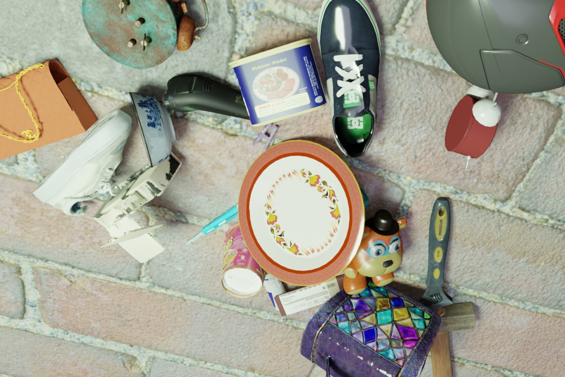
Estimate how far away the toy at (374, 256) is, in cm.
89.2
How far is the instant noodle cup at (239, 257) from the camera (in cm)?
90.2
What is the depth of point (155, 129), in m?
0.740
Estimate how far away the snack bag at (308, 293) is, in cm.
99.5
